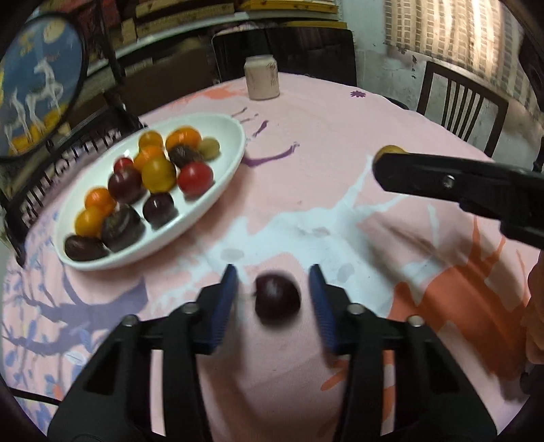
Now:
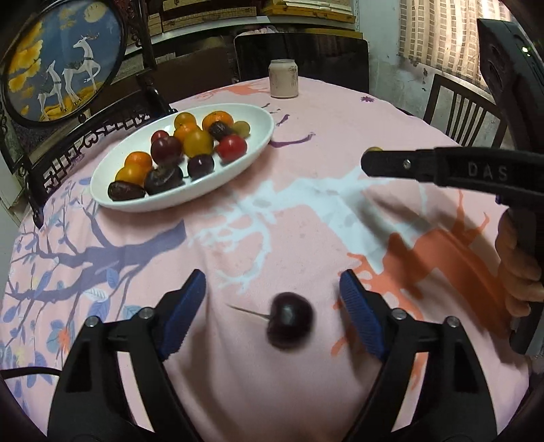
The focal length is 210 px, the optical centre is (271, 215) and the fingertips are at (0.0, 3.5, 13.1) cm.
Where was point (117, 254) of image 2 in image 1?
[87, 313]
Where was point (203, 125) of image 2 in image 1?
[166, 148]
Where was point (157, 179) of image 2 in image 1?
[112, 228]
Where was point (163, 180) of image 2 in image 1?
[118, 229]
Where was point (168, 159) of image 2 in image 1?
[128, 195]
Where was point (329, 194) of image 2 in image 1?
[316, 235]
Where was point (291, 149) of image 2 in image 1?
[269, 168]
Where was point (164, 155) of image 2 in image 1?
[123, 191]
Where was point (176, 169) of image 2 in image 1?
[131, 213]
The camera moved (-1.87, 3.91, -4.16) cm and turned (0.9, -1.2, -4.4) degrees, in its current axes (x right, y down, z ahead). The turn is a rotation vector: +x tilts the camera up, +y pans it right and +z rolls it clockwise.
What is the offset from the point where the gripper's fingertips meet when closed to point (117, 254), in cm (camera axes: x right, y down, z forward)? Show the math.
Same point in image 1: (87, 313)
Lens distortion: too large to triangulate
Estimated depth ≈ 15.7 cm
Right of the camera ≈ -14.7 cm
Down from the camera ≈ 3.7 cm
Offset = (right, down, depth) − fingertips = (-14.7, 3.7, 15.7) − (0.0, 3.5, 13.1) = (-14.7, 0.2, 2.6) cm
Would the fingertips close on that exact spot? no
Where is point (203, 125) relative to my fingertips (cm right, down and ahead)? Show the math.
Same point in image 1: (166, 148)
Lens distortion: too large to triangulate
Estimated depth ≈ 26.2 cm
Right of the camera ≈ -9.5 cm
Down from the camera ≈ -12.5 cm
Offset = (right, down, depth) − fingertips = (-9.5, -12.5, 26.2) − (0.0, 3.5, 13.1) = (-9.5, -16.0, 13.1) cm
Would the fingertips close on that exact spot? no
